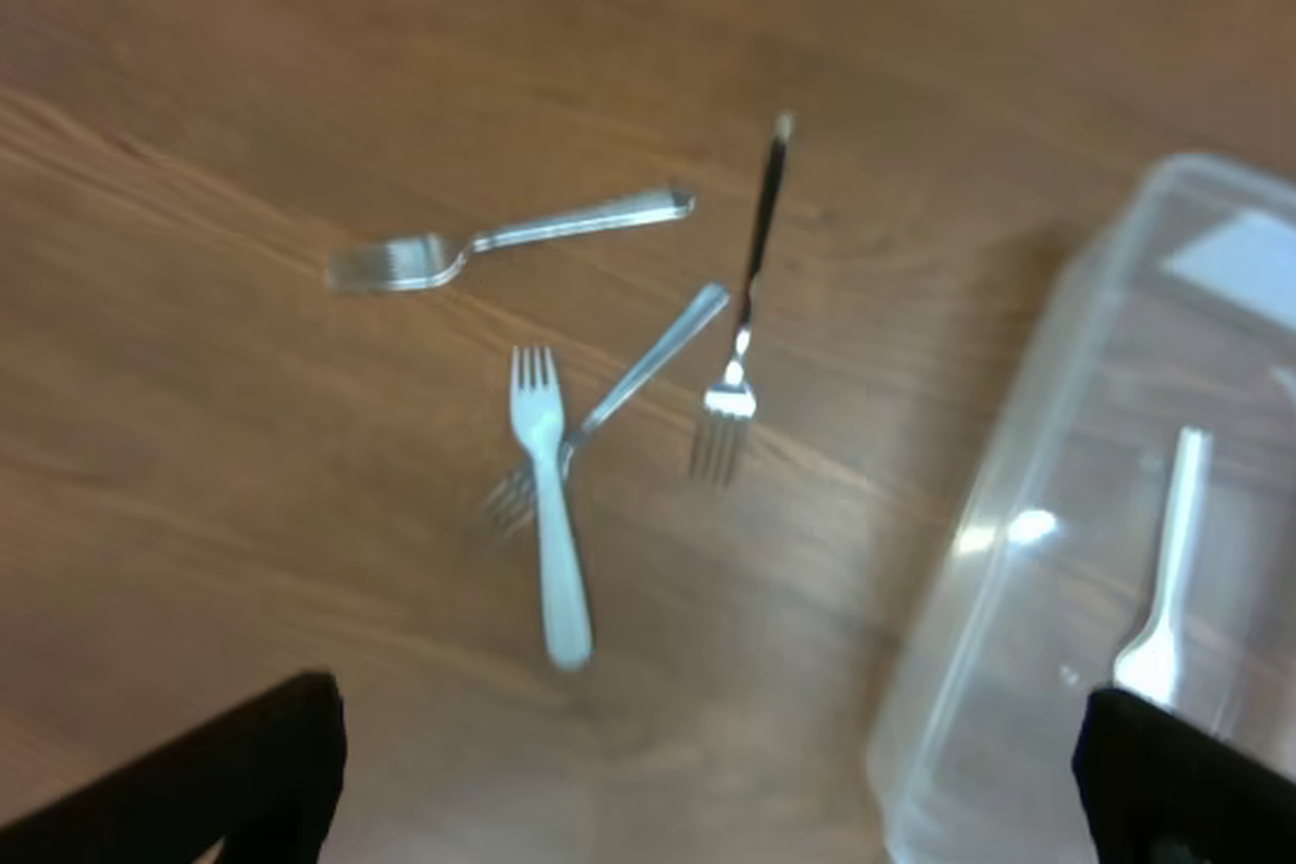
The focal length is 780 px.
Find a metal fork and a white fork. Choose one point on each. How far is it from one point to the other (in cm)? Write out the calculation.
Metal fork: pixel (416, 262), depth ~ 40.9 cm
White fork: pixel (534, 373), depth ~ 40.3 cm
Offset in the image plane ~ 8.6 cm
Depth offset = 40.9 - 40.3 = 0.6 cm
Straight-line distance = sqrt(offset in the image plane**2 + depth offset**2) = sqrt(8.6**2 + 0.6**2) = 8.6 cm
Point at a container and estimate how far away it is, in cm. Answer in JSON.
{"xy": [1258, 320], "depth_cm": 40.1}
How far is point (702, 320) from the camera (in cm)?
41.0
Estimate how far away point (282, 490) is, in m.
0.391
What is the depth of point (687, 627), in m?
0.389
